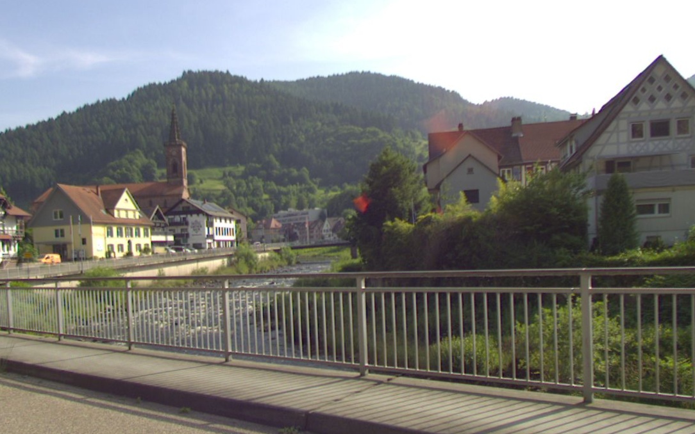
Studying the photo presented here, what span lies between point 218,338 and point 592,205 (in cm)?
3990

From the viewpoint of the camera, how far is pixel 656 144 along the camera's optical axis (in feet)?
152

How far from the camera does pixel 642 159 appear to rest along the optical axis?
43.6 m

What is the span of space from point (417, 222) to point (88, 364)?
126 feet

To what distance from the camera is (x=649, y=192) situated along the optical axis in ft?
140

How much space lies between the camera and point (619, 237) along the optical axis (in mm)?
39423

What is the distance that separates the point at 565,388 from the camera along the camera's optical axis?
26731 millimetres

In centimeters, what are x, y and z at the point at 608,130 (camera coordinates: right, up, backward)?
(1749, 558, -4675)

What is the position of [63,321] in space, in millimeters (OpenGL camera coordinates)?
(-5289, -1866, -11270)

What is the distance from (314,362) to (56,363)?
4.40 meters

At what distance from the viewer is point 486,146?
7530 centimetres

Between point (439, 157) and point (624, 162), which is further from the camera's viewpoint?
point (439, 157)

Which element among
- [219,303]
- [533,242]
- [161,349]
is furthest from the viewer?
[533,242]

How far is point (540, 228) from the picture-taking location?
39743 mm

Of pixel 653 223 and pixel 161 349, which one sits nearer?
pixel 161 349

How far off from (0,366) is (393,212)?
44.9 meters

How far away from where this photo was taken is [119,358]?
31.5 ft

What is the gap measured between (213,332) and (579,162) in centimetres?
4297

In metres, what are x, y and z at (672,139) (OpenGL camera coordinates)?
(21.30, 4.82, -46.17)

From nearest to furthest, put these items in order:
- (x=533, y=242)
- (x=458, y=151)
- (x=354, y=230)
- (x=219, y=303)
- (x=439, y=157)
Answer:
(x=219, y=303) → (x=533, y=242) → (x=354, y=230) → (x=458, y=151) → (x=439, y=157)

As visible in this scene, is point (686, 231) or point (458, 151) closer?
point (686, 231)

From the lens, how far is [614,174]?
40.6 meters

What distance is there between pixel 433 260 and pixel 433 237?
1481mm
